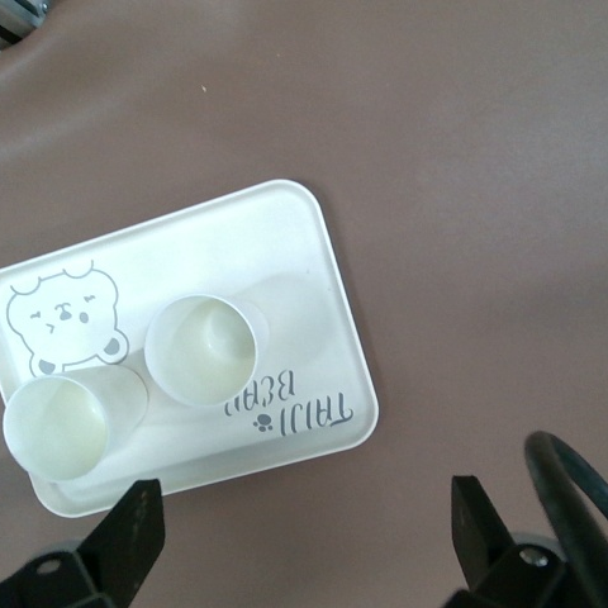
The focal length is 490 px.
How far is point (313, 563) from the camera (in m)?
0.42
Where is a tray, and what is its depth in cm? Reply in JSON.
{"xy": [310, 253], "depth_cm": 39.1}
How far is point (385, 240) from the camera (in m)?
0.39
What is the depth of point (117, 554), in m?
0.12
